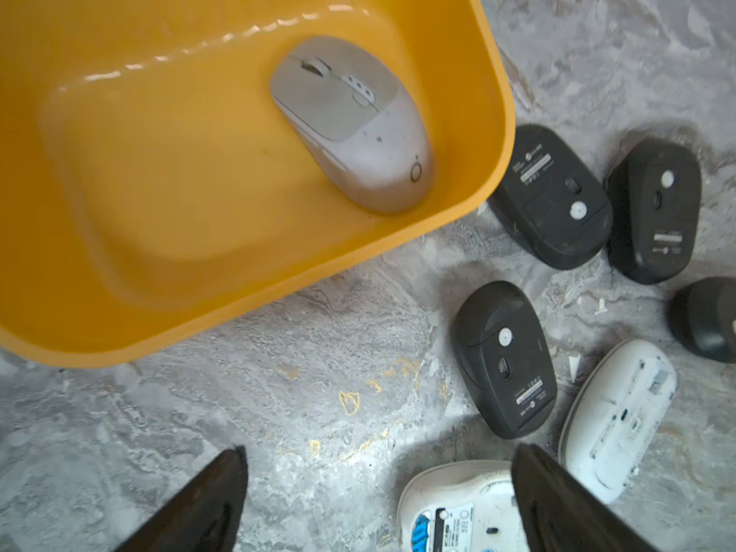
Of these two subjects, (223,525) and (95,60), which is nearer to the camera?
(223,525)

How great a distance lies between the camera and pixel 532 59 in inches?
8.90

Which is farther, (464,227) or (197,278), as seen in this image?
(464,227)

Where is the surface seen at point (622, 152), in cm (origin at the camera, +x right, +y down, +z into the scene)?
(19.9, -9.0, 23.5)

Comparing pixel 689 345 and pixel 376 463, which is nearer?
pixel 376 463

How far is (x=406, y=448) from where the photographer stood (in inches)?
7.97

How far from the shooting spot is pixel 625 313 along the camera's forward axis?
23.0cm

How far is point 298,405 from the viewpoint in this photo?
7.59 inches

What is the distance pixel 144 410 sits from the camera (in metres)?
0.181

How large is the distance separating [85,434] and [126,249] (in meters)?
0.099

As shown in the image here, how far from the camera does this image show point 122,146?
0.182 metres

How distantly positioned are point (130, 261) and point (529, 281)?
0.833 feet

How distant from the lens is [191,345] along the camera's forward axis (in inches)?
7.28

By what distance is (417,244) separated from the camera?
20.7 centimetres

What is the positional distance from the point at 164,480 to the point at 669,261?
34.9cm

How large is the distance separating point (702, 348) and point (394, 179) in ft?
0.813

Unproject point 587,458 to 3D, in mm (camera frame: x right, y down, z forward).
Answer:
(143, 111, 193)

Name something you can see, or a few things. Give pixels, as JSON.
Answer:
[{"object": "storage box", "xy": [4, 191]}]
